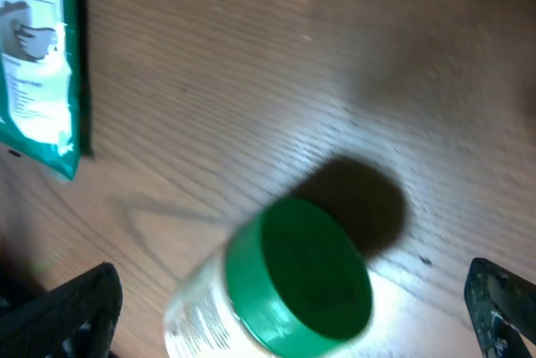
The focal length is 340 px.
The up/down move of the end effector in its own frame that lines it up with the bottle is 24 millimeters down.
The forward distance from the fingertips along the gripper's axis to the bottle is 20 millimeters.
